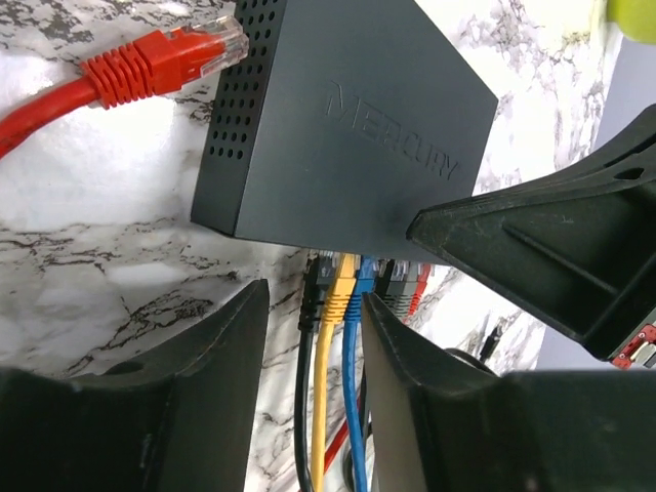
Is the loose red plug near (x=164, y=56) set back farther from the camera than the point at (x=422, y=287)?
No
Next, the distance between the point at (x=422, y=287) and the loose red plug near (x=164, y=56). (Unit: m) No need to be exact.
0.18 meters
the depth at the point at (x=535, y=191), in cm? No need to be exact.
16 centimeters
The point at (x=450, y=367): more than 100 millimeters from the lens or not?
No
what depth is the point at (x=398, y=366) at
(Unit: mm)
79 millimeters
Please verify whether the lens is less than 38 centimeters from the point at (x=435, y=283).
Yes
